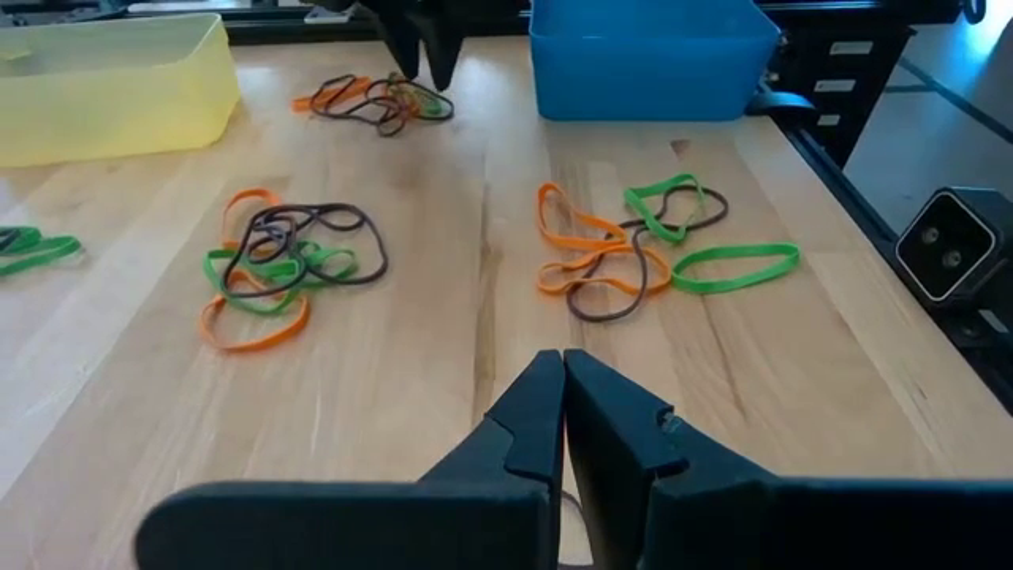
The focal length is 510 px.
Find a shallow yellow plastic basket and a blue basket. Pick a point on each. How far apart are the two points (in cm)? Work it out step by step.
Shallow yellow plastic basket: pixel (121, 86), depth ~ 36.6 cm
Blue basket: pixel (641, 60), depth ~ 37.9 cm
Gap across the image ~ 37.9 cm
Depth gap = 37.9 - 36.6 = 1.3 cm
Distance = sqrt(gap across the image**2 + depth gap**2) = sqrt(37.9**2 + 1.3**2) = 37.9 cm
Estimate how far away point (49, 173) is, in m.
0.385
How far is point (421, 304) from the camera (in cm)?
27.7
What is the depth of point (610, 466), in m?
0.071
